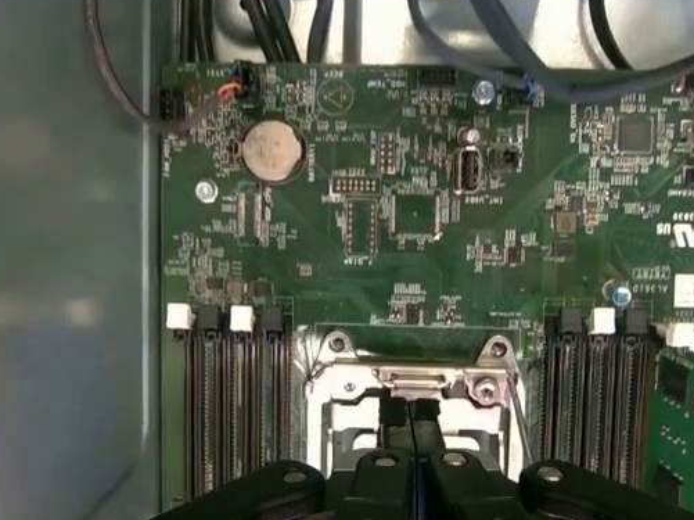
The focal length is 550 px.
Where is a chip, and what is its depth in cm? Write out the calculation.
Pixel: (633, 126)
Opposite edges: (635, 115), (635, 153)
Size in pixels = 153 - 115 = 38 px
Real size ~ 1.3 cm
Depth = focal length * real size / size in pixels = 550 * 1.3 / 38 = 18.8 cm
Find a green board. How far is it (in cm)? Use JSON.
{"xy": [424, 219], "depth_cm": 18.9}
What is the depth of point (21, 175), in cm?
12.1
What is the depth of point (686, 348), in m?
0.168
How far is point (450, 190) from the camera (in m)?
0.188
